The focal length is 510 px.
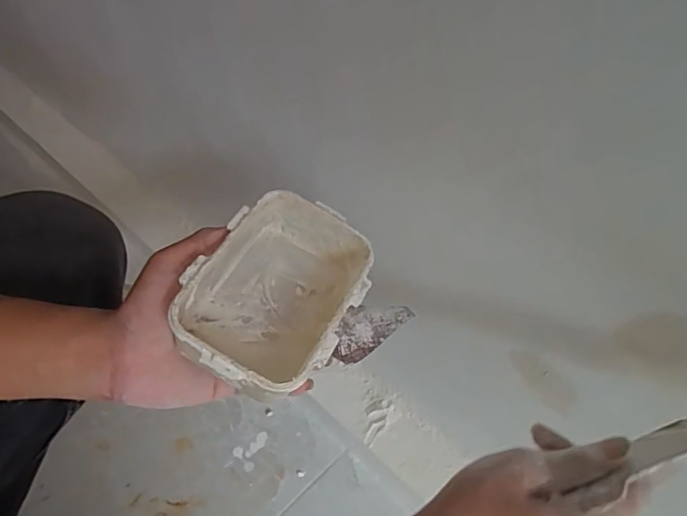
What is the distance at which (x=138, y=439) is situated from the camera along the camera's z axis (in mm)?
720

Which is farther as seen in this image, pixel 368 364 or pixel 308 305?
pixel 368 364

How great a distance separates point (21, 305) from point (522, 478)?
0.32 meters

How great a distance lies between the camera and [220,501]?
675 millimetres

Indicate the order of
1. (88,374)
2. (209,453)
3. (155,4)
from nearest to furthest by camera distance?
(88,374)
(155,4)
(209,453)

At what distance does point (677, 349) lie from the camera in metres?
0.34

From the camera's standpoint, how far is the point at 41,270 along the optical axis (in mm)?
420

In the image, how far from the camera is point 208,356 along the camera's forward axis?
30.7 cm

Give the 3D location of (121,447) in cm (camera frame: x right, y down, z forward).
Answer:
(-30.7, 26.2, 71.2)

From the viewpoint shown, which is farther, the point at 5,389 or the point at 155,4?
the point at 155,4

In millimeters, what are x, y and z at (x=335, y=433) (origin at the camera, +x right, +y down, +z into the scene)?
(-11, 253, 735)

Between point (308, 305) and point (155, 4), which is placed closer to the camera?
point (308, 305)

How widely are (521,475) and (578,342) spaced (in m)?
0.16

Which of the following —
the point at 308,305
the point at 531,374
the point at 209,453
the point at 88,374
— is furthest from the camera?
the point at 209,453

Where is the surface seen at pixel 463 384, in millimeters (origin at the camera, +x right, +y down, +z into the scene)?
(158, 167, 671)

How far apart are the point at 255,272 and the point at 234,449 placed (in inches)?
16.60

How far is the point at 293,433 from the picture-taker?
733 mm

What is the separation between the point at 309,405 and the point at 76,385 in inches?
18.49

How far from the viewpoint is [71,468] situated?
0.69 m

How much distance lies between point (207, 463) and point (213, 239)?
1.528 feet

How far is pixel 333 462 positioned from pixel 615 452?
48.6cm

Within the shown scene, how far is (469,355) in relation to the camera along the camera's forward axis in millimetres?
673

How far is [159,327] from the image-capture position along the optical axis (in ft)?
1.09
